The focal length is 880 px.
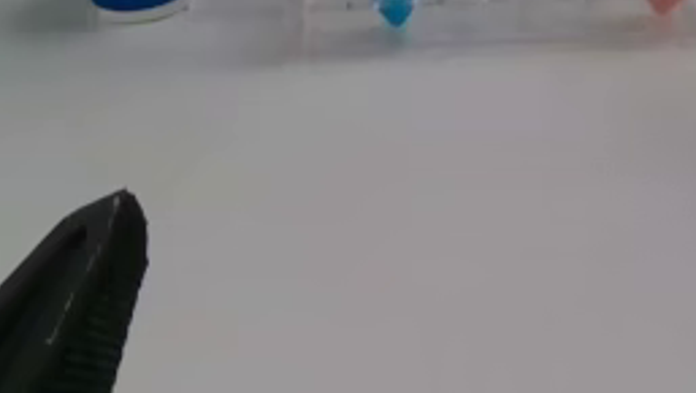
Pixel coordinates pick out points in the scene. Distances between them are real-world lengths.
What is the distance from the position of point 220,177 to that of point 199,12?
180 millimetres

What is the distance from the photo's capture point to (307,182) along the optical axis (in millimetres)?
391

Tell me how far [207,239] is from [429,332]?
106 mm

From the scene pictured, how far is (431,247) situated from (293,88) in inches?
5.87

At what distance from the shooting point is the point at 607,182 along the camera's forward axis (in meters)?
0.37

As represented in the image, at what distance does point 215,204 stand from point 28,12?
25.6 centimetres

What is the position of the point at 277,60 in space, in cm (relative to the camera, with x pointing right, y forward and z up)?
(-3.7, 48.4, 7.3)

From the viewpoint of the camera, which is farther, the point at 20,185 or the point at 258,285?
the point at 20,185

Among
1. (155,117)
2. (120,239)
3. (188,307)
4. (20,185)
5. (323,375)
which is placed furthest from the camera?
(155,117)

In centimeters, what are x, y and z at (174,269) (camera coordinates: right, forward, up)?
(-6.8, 35.0, -2.9)

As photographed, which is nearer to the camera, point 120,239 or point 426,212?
point 120,239

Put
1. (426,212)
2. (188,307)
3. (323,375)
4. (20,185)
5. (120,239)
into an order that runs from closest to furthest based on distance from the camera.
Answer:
1. (120,239)
2. (323,375)
3. (188,307)
4. (426,212)
5. (20,185)

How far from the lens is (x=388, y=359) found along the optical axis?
0.30 m

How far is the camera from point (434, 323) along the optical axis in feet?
1.03

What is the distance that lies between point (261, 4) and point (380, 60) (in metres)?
0.11

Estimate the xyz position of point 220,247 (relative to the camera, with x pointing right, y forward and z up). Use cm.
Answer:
(-5.1, 35.9, -2.1)

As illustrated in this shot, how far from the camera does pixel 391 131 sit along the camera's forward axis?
0.42 meters

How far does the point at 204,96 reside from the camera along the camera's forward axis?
1.510 feet

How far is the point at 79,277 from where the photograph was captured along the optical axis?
0.321 ft

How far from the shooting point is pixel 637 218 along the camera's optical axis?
1.158 ft

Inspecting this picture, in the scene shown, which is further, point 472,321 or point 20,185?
point 20,185

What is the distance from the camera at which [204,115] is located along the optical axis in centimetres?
44.5

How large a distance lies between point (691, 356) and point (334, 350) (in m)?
0.12
